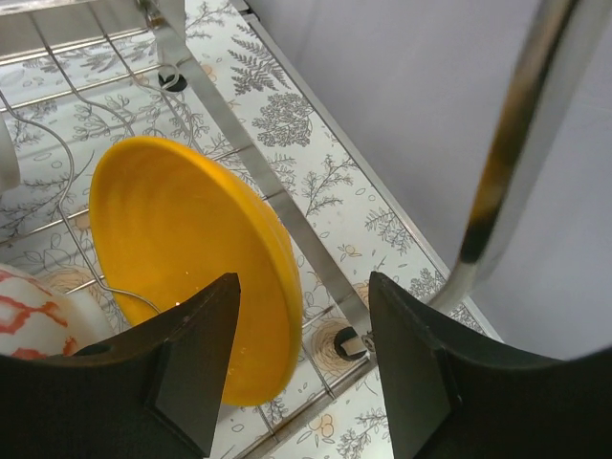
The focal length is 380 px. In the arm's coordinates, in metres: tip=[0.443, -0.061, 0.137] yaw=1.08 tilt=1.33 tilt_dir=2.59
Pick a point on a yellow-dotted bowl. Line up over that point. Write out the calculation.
Yellow-dotted bowl: at (177, 224)
Spot straight below the gripper: (260, 337)
Error right in the picture ≈ -0.054 m
Error up in the picture ≈ 0.031 m
Picture right, in the arm's axes = (cos(yaw), sin(yaw)) = (cos(1.08), sin(1.08)) = (0.471, 0.882)
Picture up, in the arm's axes = (-sin(yaw), cos(yaw)) = (-0.882, 0.471)
Move = error right × picture right + error up × picture up = -0.054 × (0.471, 0.882) + 0.031 × (-0.882, 0.471) = (-0.053, -0.033) m
Target = tip + move = (0.443, -0.061) + (-0.053, -0.033) = (0.390, -0.094) m
Distance to move = √((-0.053)² + (-0.033)²) = 0.062 m
Lined up to begin with (within 0.02 m)? 0.062 ≥ 0.02, so no
